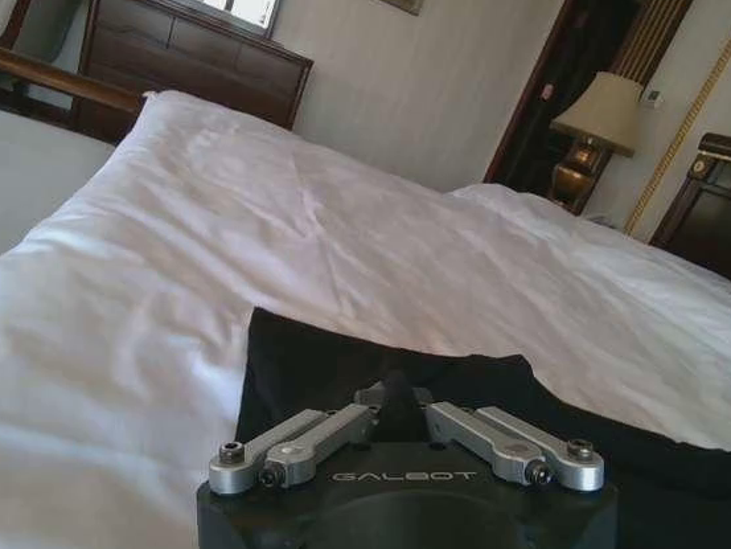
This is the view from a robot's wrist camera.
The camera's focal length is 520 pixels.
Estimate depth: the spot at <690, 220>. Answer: From where the picture was taken, the spot at <690, 220> is about 224.7 cm away.
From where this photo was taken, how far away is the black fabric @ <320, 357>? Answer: The camera sees the black fabric @ <320, 357> at a depth of 39.4 cm.
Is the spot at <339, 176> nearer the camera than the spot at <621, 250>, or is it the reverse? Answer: Between the spot at <621, 250> and the spot at <339, 176>, the nearer to the camera turns out to be the spot at <339, 176>.
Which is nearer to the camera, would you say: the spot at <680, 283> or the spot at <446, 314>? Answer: Of the spot at <680, 283> and the spot at <446, 314>, the lower depth value goes to the spot at <446, 314>.
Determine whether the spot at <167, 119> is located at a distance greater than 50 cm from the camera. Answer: Yes
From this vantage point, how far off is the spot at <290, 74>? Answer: Judging by eye, the spot at <290, 74> is 292.9 cm from the camera.
